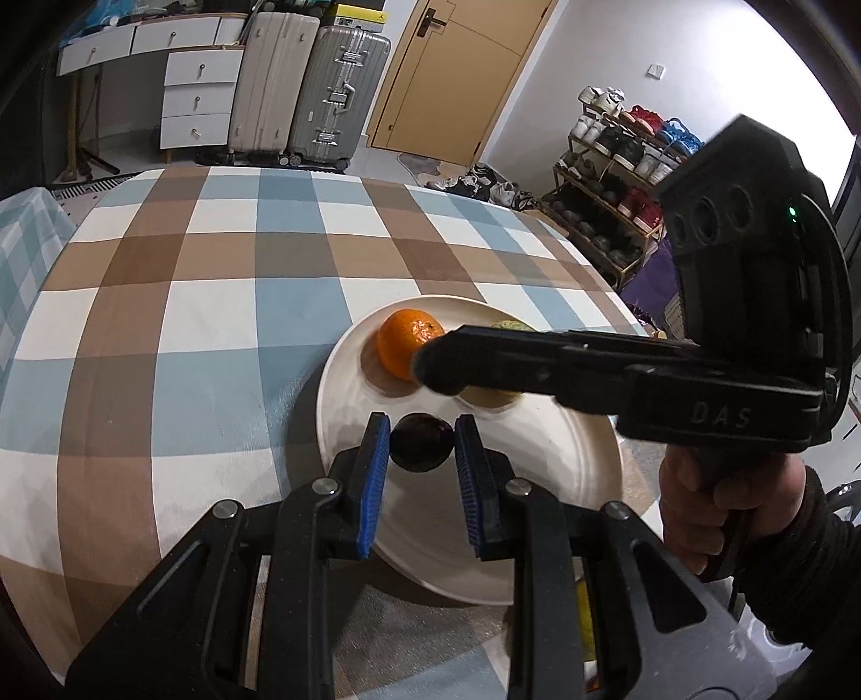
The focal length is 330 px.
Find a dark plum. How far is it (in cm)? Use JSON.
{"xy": [421, 442], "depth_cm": 12.2}
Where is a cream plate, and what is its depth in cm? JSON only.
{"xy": [345, 388], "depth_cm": 17.0}
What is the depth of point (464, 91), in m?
1.911
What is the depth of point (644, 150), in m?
1.153
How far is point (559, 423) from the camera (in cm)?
22.2
